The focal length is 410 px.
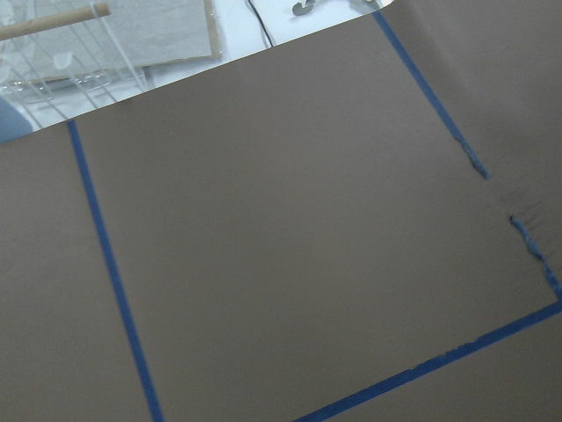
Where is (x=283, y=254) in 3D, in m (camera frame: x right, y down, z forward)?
(0.002, 0.042, 0.413)

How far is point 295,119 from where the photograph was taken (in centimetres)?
46.5

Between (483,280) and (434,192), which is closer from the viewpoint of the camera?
(483,280)

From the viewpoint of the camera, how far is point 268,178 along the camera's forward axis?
441 mm

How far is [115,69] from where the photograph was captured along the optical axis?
53.4 cm

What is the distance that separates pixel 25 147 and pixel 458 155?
483 millimetres

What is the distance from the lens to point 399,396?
1.205 ft

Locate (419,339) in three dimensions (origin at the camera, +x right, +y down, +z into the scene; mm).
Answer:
(129, 118, 383)

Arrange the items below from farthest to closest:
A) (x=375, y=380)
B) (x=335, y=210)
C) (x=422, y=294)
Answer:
(x=335, y=210), (x=422, y=294), (x=375, y=380)

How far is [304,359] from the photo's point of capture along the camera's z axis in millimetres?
380

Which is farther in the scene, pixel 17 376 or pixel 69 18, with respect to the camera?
pixel 69 18

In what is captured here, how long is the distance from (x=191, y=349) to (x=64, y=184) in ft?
0.749

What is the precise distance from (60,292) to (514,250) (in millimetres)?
456

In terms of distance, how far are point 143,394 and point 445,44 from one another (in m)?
0.510

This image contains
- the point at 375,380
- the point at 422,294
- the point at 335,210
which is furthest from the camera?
the point at 335,210

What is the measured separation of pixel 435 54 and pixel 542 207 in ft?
0.710

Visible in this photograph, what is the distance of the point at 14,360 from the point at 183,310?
0.165 meters

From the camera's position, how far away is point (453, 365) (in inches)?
14.74

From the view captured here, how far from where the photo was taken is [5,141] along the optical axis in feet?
1.524

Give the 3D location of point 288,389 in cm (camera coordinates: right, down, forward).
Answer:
(0.6, 16.0, 37.2)

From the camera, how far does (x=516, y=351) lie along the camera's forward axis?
0.377 meters

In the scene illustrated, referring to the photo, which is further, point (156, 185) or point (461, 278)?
point (156, 185)

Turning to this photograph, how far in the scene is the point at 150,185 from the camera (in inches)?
17.38
